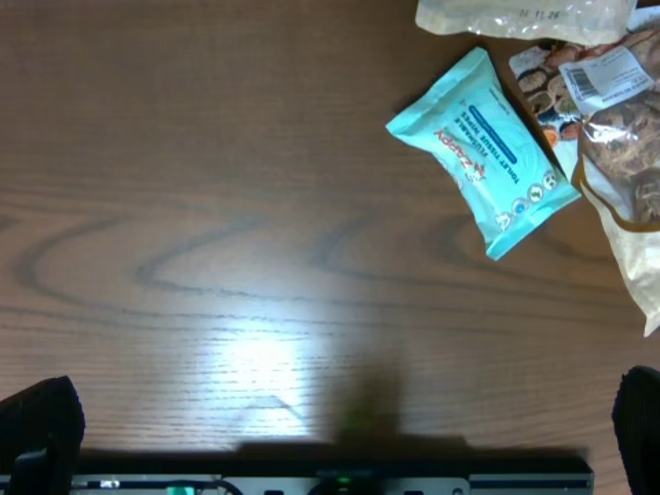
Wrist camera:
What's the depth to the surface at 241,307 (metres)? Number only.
0.360

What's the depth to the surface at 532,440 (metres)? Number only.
0.367

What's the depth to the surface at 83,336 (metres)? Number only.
0.371

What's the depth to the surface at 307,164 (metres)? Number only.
0.339

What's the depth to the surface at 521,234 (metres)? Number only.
0.314

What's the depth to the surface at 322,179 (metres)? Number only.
0.340

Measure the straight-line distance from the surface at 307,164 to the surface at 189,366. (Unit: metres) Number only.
0.191

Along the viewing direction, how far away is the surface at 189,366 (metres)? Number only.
0.371

